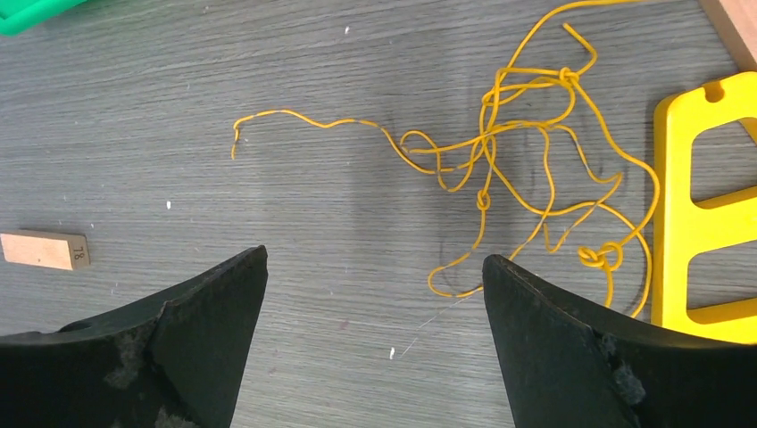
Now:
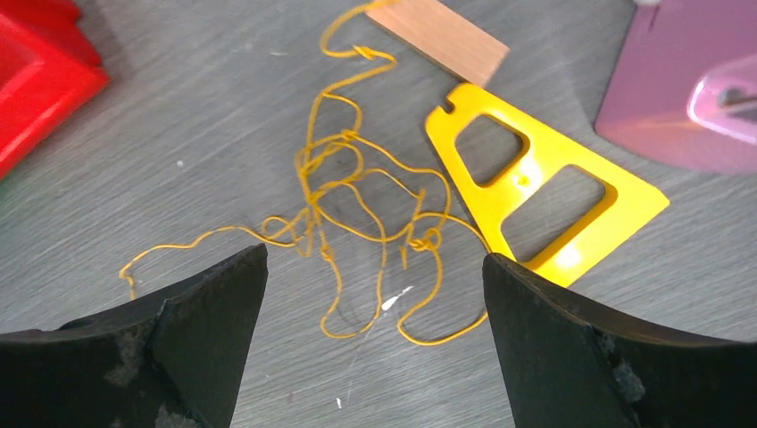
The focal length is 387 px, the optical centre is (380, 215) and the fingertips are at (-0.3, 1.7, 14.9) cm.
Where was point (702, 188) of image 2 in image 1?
out of view
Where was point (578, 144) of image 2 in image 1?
out of view
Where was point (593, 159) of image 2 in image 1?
out of view
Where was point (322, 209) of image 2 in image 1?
[489, 148]
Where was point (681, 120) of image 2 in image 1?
out of view
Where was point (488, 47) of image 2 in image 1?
out of view
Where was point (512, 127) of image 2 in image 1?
out of view
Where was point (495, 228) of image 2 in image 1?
[686, 259]
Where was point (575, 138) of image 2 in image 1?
out of view
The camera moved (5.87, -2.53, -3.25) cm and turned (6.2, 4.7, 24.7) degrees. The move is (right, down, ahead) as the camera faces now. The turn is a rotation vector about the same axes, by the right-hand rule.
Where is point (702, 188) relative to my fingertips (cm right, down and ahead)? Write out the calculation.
In image 1: out of view, so can't triangulate
Depth by eye ≈ 21.4 cm
Right of the camera ≈ 18.1 cm
Down from the camera ≈ -1.5 cm
From the fingertips = (right, down, depth) - fingertips = (18.1, -1.5, 21.4) - (-0.3, 1.7, 14.9) = (18.4, -3.2, 6.5) cm
Would the fingertips close on that exact spot? no
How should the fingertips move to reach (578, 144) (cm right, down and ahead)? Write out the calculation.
In image 1: out of view, so can't triangulate
Depth by eye ≈ 20.3 cm
Right of the camera = (x - centre x) · depth / focal length = (578 - 380) · 20.3 / 387 = 10.4 cm
Down from the camera = (y - centre y) · depth / focal length = (144 - 215) · 20.3 / 387 = -3.7 cm
From the fingertips = (right, down, depth) - fingertips = (10.4, -3.7, 20.3) - (-0.3, 1.7, 14.9) = (10.7, -5.4, 5.4) cm
Would the fingertips close on that exact spot? no
